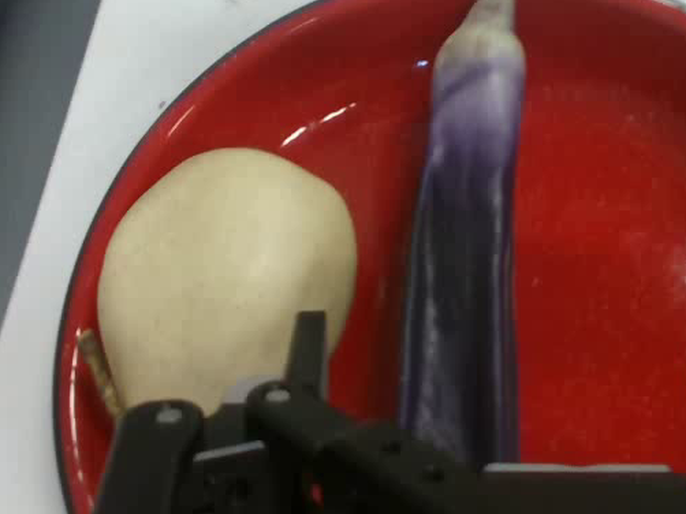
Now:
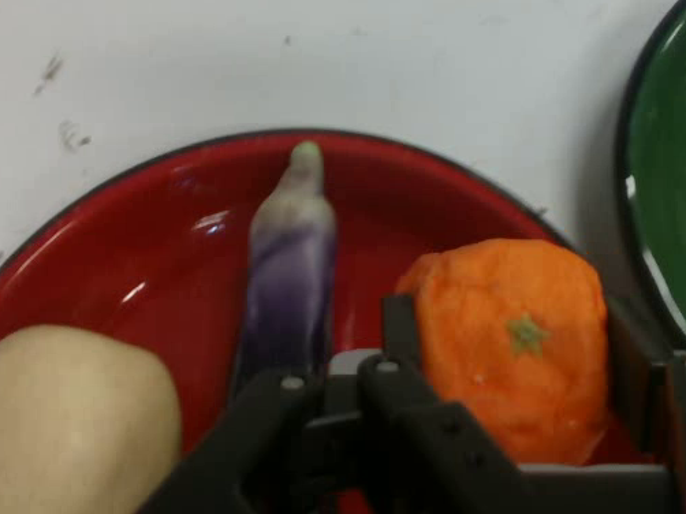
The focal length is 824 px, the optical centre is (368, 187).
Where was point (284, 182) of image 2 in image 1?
[473, 16]
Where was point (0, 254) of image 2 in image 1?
[164, 101]
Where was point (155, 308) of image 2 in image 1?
[322, 156]
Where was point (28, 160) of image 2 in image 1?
[190, 10]
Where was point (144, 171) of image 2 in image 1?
[321, 5]
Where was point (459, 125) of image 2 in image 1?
out of view
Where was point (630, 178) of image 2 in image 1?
out of view
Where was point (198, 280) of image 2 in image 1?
[367, 130]
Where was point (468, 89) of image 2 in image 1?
out of view
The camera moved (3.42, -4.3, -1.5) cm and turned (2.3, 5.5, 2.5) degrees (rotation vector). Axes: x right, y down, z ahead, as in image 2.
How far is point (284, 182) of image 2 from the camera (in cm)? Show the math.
In image 1: (473, 16)
Lens distortion: small
With the camera's turn undone = (473, 16) rotated by (-2.3, -5.5, -2.5) degrees = (386, 49)
Disparity in y = 49 - 182 = -133 px
Pixels from centre = 49 - 187 = -138 px
Depth = (focal length * move down - pixels from centre * move ahead) / disparity = (824 * (-4.3) - (-138) * (-1.5)) / (-133) = (-3543.2 - 207) / (-133) = -3750.2 / (-133) = 28.2 cm
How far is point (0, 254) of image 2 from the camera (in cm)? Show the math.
In image 1: (164, 101)
Lens distortion: small
With the camera's turn undone = (164, 101) rotated by (-2.3, -5.5, -2.5) degrees = (76, 143)
Disparity in y = 143 - 254 = -111 px
Pixels from centre = 143 - 187 = -44 px
Depth = (focal length * move down - pixels from centre * move ahead) / disparity = (824 * (-4.3) - (-44) * (-1.5)) / (-111) = (-3543.2 - 66) / (-111) = -3609.2 / (-111) = 32.5 cm
